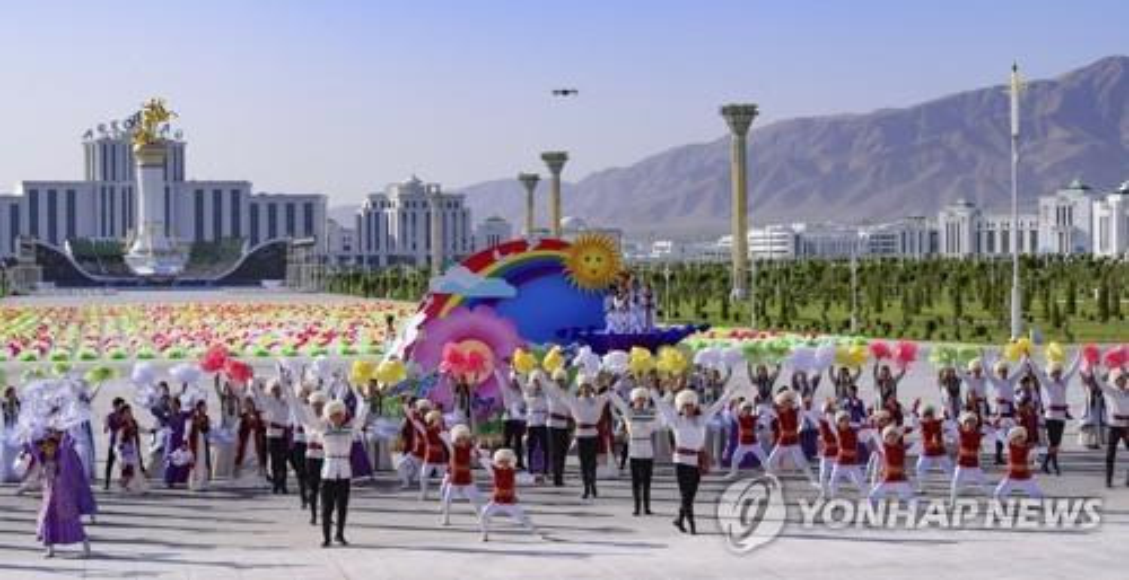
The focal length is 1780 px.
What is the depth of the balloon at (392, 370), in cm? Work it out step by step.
Endpoints: (373, 372), (406, 372)
True span ≈ 33.3 cm
Span in pixels = 406 − 373 = 33 px
Depth = focal length × true span / span in pixels = 1780 × 33.3 / 33 = 1796.2 cm
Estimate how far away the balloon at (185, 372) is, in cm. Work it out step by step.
Endpoints: (168, 372), (201, 372)
True span ≈ 33.9 cm
Span in pixels = 201 − 168 = 33 px
Depth = focal length × true span / span in pixels = 1780 × 33.9 / 33 = 1828.5 cm
